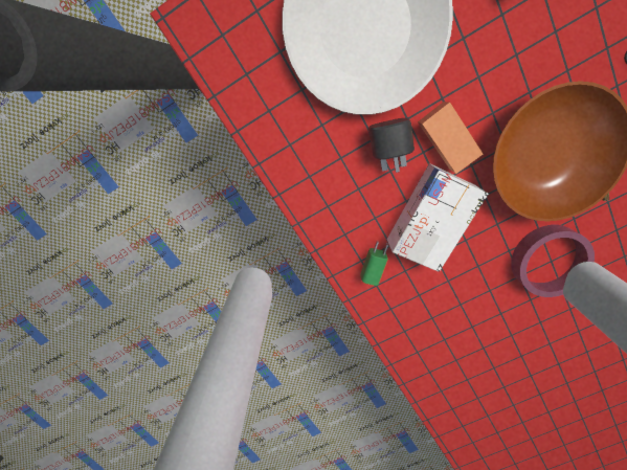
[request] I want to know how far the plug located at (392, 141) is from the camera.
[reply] 15.0 inches
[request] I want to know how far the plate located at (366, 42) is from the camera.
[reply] 15.1 inches
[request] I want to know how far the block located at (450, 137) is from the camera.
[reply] 15.7 inches
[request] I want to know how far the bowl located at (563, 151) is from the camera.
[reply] 16.5 inches
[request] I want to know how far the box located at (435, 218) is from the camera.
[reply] 16.3 inches
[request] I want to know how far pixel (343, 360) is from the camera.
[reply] 56.7 inches
